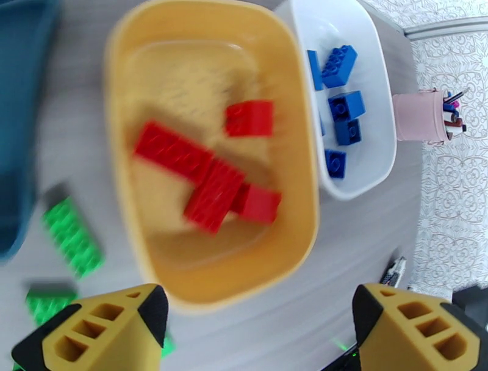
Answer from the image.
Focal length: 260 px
Prompt: Right or left? Which way must the red lego at column 161, row 146 be moved for it to appear horizontally centred in the photo?
Response: Right

Prompt: in this photo, which way does the white container at column 324, row 25 have to slide to end up at the yellow tub at column 185, row 58: right or left?
Response: Left

Prompt: I need the small red studded plastic brick at column 209, row 204 lined up with the gripper without moving the gripper. Should I move it left or right, as it appears in the image?
Response: Right

Prompt: Is the long green brick at column 83, row 257 on the left-hand side of the gripper? Yes or no?
Response: Yes

Prompt: Should the yellow tub at column 185, row 58 go down or up in the frame in order to reach the long green brick at column 83, row 257?
Response: Down

Prompt: Is the red lego at column 161, row 146 at a smaller or larger distance from the camera than the white container at column 324, row 25? Say closer or farther.
Response: Closer

